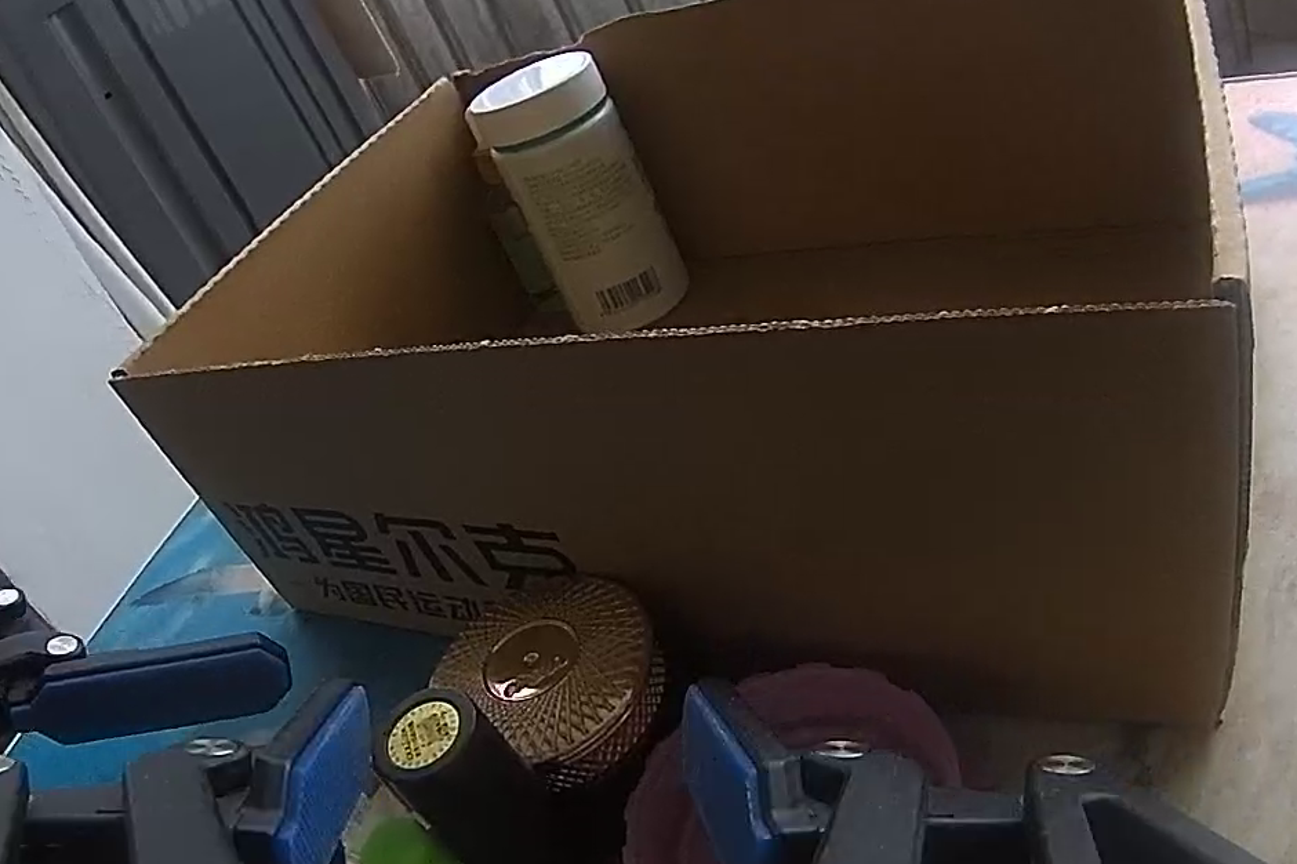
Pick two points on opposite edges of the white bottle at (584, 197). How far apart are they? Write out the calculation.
True span ≈ 4.7 cm
Edge pixels: (525, 224), (642, 171)
Span in the image = √((642 - 525)² + (224 - 171)²) = 128 px
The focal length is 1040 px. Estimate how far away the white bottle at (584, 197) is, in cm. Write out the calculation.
Depth = focal length · true span / span in the image = 1040 · 4.7 / 128 = 38.2 cm
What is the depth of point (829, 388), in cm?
16.8
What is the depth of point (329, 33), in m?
1.229
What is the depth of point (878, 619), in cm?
20.7
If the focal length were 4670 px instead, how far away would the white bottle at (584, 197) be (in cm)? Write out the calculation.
Depth = focal length · true span / span in the image = 4670 · 4.7 / 128 = 171.5 cm
